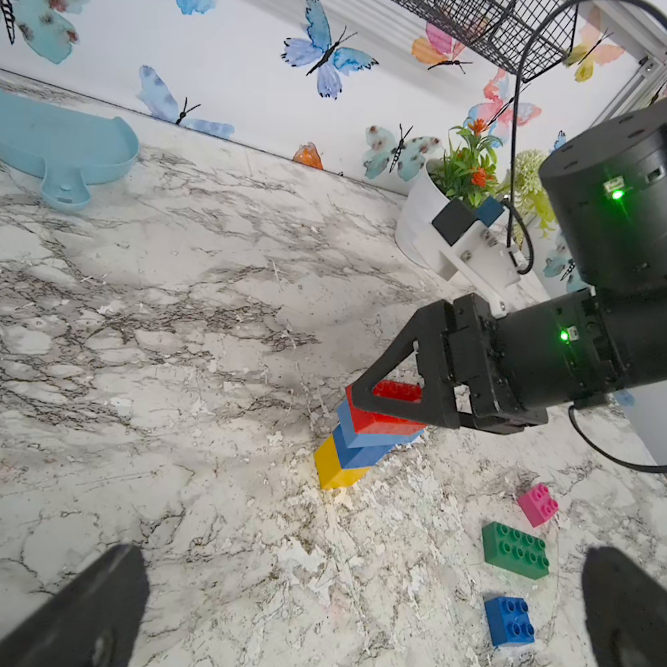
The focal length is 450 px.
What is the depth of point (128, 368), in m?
0.37
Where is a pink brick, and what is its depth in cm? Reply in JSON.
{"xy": [540, 505], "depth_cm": 48.3}
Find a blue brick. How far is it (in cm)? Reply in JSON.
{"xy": [509, 609], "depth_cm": 38.6}
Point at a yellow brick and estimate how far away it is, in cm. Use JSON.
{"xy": [333, 477], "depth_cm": 37.1}
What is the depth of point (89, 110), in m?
0.57
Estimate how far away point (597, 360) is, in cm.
21.2
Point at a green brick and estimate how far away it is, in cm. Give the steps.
Pixel: (513, 550)
Opposite edges: (483, 539), (549, 564)
Size in pixels = √((549 - 483)² + (564 - 539)²) = 71 px
True size ≈ 7.0 cm
Distance = focal length × true size / size in pixels = 450 × 7.0 / 71 = 44.4 cm
